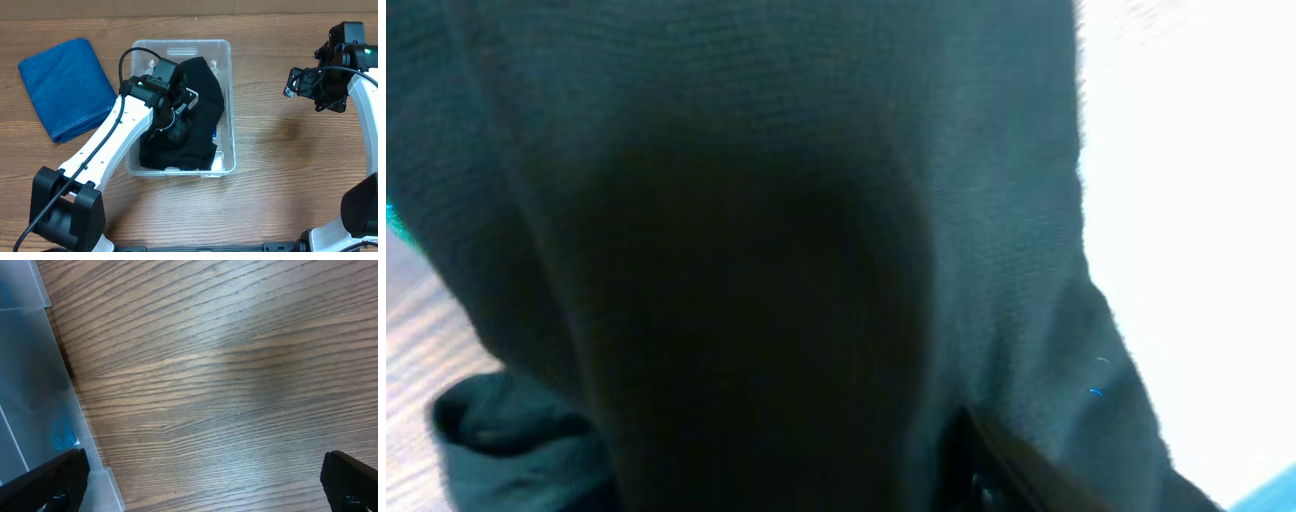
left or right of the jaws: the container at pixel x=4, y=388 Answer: left
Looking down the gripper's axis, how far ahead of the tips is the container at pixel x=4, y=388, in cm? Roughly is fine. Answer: 13
